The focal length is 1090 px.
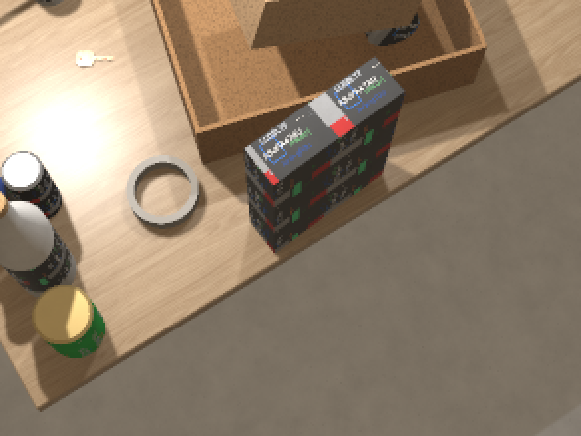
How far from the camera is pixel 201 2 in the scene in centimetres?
156.4

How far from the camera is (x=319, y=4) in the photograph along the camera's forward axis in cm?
133.7

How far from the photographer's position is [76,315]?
52.10 inches

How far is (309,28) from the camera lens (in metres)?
1.38

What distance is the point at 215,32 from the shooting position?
1550 millimetres

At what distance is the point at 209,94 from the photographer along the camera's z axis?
1523 millimetres

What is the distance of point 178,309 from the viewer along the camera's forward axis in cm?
143.8

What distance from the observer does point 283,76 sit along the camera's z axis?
5.026ft

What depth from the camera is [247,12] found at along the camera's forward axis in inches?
53.17
